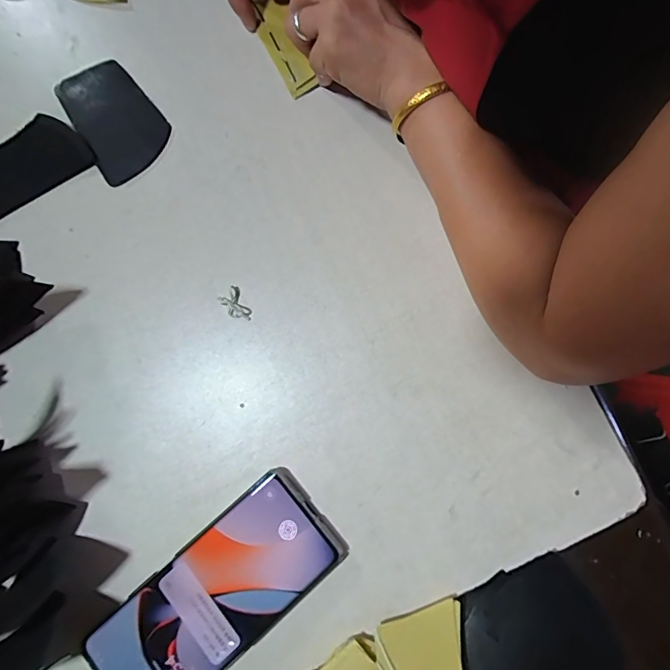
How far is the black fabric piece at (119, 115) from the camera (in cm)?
35.8
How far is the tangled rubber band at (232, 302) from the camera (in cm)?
32.2
